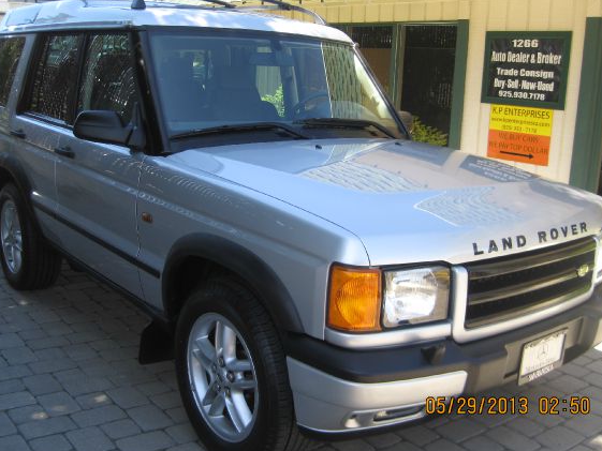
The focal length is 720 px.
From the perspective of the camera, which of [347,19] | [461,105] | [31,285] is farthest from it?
[347,19]

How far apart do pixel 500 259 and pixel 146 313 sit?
195 centimetres

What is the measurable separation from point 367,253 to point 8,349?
2935mm

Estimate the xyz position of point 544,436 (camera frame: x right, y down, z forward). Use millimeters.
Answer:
(1252, 1087, 3750)

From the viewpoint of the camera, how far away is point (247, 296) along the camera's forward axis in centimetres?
304

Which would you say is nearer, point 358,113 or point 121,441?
point 121,441

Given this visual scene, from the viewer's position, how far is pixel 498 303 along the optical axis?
299cm

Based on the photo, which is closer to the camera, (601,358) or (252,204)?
(252,204)

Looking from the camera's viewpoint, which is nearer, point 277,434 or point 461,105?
point 277,434

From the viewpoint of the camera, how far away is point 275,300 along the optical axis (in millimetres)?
2839

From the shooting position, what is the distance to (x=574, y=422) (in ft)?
12.9

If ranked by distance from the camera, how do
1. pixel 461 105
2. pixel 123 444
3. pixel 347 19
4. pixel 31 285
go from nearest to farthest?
pixel 123 444, pixel 31 285, pixel 461 105, pixel 347 19

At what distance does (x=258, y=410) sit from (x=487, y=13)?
636 cm

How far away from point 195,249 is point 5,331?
7.53 feet

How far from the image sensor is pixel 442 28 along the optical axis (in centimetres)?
877

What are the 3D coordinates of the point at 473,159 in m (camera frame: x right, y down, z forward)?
(0.98, -0.38, 4.13)

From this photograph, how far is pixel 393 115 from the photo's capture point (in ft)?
15.2

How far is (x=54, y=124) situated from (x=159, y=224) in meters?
1.63

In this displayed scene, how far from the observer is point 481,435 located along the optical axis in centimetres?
375

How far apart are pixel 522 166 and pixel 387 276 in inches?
227

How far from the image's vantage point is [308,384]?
8.99ft

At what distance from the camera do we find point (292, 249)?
2.82 meters

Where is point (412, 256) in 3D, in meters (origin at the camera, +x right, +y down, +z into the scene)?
(0.42, 0.12, 2.71)
